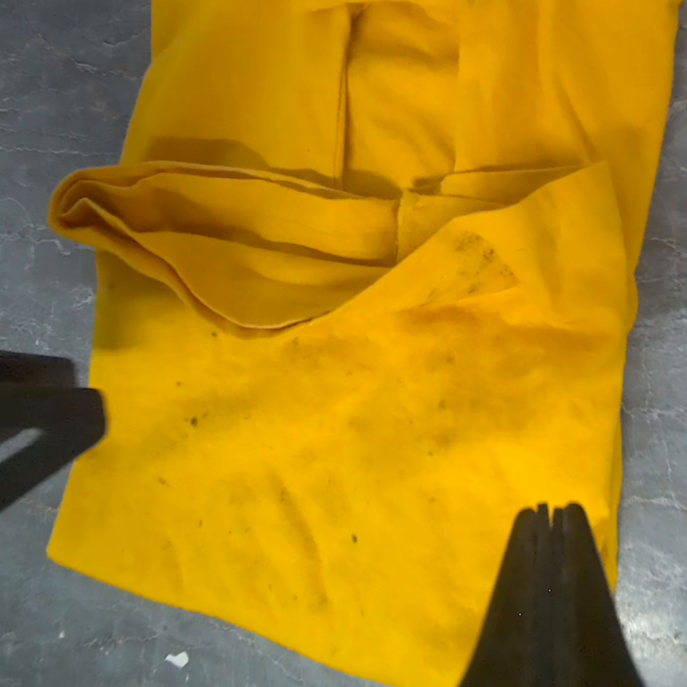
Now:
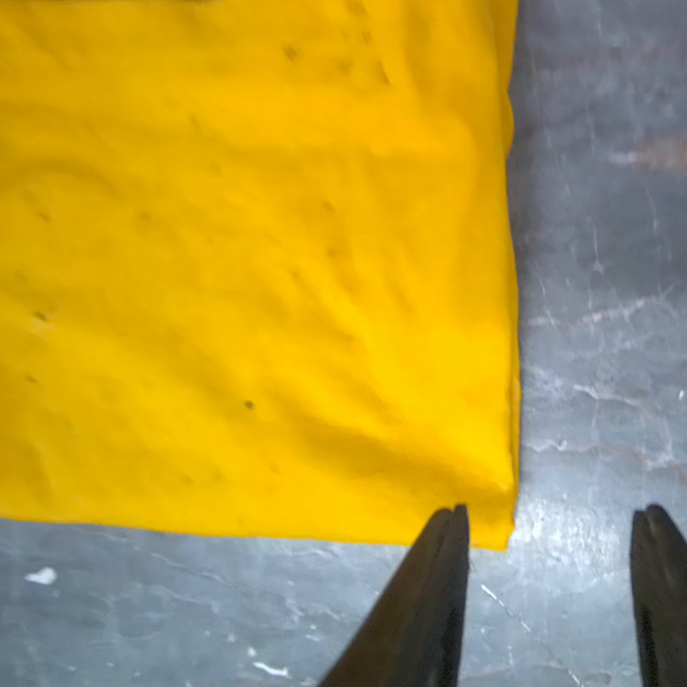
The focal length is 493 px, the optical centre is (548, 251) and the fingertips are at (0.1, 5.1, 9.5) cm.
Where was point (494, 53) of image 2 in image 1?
[621, 246]
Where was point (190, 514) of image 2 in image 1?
[298, 632]
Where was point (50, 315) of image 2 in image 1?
[202, 421]
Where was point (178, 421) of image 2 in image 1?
[292, 537]
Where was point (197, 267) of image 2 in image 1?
[332, 396]
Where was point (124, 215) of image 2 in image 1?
[281, 341]
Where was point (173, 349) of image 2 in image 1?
[297, 468]
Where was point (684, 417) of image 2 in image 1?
out of view
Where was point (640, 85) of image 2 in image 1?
out of view
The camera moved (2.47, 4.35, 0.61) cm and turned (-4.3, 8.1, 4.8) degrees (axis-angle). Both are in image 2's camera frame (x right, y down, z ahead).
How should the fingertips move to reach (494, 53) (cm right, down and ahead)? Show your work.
Match in image 1: (621, 246)
Lens distortion: small, but non-square pixels can throw off triangulation
Depth by eye: about 16.5 cm
Right of the camera: about -1.8 cm
Down from the camera: about -6.2 cm
Offset = (right, down, depth) - fingertips = (-1.8, -6.2, 16.5) - (0.1, 5.1, 9.5) = (-1.9, -11.3, 7.0) cm
If I closed now, would that point be between the fingertips? no
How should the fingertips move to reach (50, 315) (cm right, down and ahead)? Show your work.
Match in image 1: (202, 421)
Lens distortion: small
Corrected for the turn = (202, 421) rotated by (4.3, -8.1, -4.8) degrees = (114, 431)
Shift in y = 431 - 315 = 116 px
Pixels from centre = 431 - 251 = 180 px
Depth = (focal length * move down - pixels from centre * move ahead) / shift = (493 * 4.35 - 180 * 0.61) / 116 = (2144.55 - 109.8) / 116 = 2034.75 / 116 = 17.5 cm
Right of the camera: about -17.7 cm
Down from the camera: about 2.1 cm
Offset = (right, down, depth) - fingertips = (-17.7, 2.1, 17.5) - (0.1, 5.1, 9.5) = (-17.8, -3.0, 8.0) cm
If I closed now, would that point be between the fingertips? no
